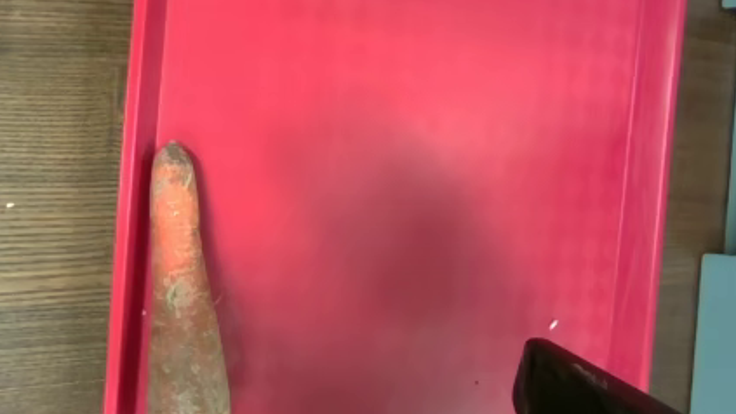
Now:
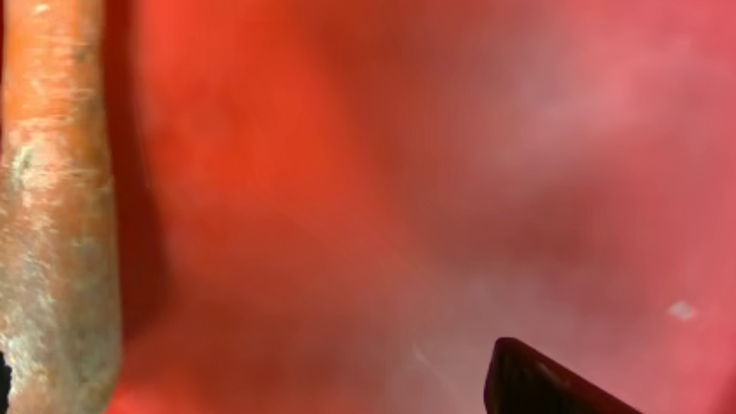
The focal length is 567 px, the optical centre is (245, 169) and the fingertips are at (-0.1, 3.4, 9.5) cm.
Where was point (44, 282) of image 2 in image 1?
[193, 358]
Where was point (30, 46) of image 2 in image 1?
[172, 232]
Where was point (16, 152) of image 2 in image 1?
[168, 289]
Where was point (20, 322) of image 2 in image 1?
[182, 384]
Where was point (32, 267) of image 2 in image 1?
[185, 350]
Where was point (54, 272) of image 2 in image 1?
[198, 351]
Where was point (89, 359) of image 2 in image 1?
[220, 401]
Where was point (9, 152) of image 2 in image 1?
[163, 290]
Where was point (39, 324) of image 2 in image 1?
[193, 383]
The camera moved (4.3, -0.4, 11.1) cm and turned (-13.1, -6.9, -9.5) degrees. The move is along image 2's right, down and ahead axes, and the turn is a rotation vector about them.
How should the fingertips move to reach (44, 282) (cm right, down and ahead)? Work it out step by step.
Match in image 1: (193, 358)
Lens distortion: small
Without the rotation = (193, 358) rotated by (13.1, 6.9, 9.5) degrees = (244, 217)
Shift in x = 244 − 44 = 200 px
Pixels from centre = 244 − 245 = -1 px
Depth = (focal length × move right − pixels from centre × move ahead) ÷ shift = (567 × 4.3 − (-1) × 11.1) ÷ 200 = (2438.1 − (-11.1)) ÷ 200 = 2449.2 ÷ 200 = 12.2 cm
Right of the camera = (x − centre x) × depth ÷ focal length = (44 − 245) × 12.2 ÷ 567 = -4.3 cm
Down from the camera = (y − centre y) × depth ÷ focal length = (282 − 169) × 12.2 ÷ 567 = 2.4 cm
Offset = (right, down, depth) − fingertips = (-4.3, 2.4, 12.2) − (-0.1, 3.4, 9.5) = (-4.2, -1.0, 2.7) cm
Between the fingers? no
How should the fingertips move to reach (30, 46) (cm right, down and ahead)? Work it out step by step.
Match in image 1: (172, 232)
Lens distortion: small
Without the rotation = (172, 232) rotated by (13.1, 6.9, 9.5) degrees = (242, 95)
Shift in x = 242 − 30 = 212 px
Pixels from centre = 242 − 245 = -3 px
Depth = (focal length × move right − pixels from centre × move ahead) ÷ shift = (567 × 4.3 − (-3) × 11.1) ÷ 212 = (2438.1 − (-33.3)) ÷ 212 = 2471.4 ÷ 212 = 11.7 cm
Right of the camera = (x − centre x) × depth ÷ focal length = (30 − 245) × 11.7 ÷ 567 = -4.4 cm
Down from the camera = (y − centre y) × depth ÷ focal length = (46 − 169) × 11.7 ÷ 567 = -2.5 cm
Offset = (right, down, depth) − fingertips = (-4.4, -2.5, 11.7) − (-0.1, 3.4, 9.5) = (-4.3, -5.9, 2.2) cm
Between the fingers? no
